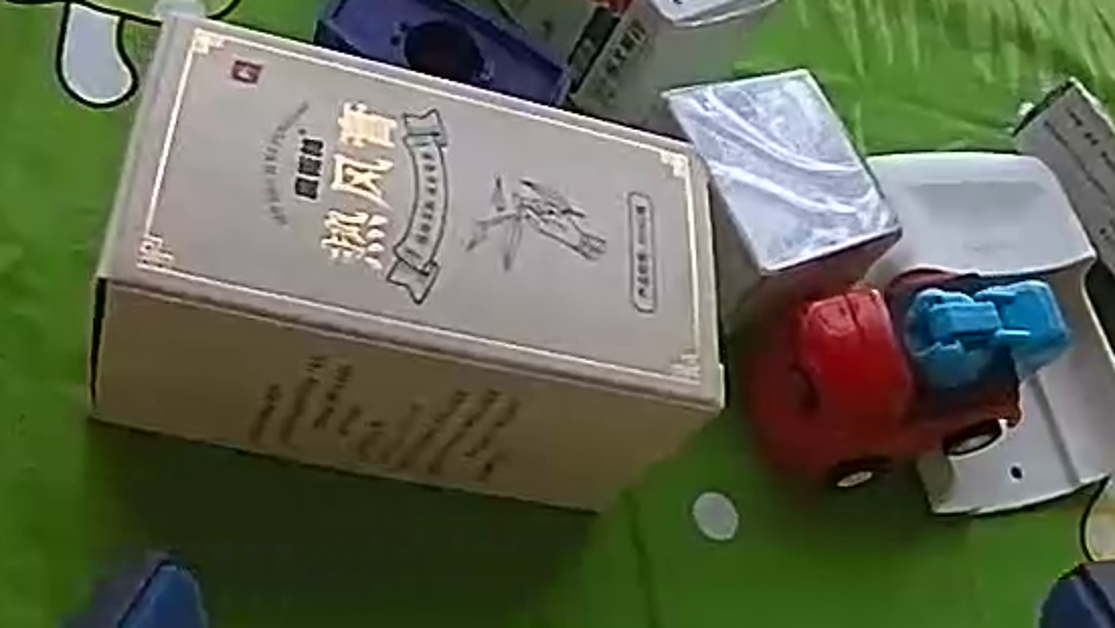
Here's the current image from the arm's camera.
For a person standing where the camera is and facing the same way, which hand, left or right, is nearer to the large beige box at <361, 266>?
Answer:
Left
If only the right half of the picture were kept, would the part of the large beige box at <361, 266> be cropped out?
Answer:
Yes
